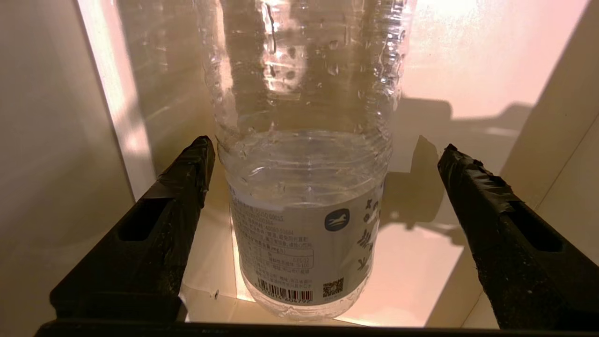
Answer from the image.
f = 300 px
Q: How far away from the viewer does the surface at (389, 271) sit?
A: 21.5cm
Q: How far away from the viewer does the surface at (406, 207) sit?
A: 18.3cm
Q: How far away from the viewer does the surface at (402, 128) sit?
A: 15.8cm
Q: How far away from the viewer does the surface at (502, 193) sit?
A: 9.9cm
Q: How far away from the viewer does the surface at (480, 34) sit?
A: 12.8cm
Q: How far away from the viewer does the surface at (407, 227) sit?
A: 19.0cm
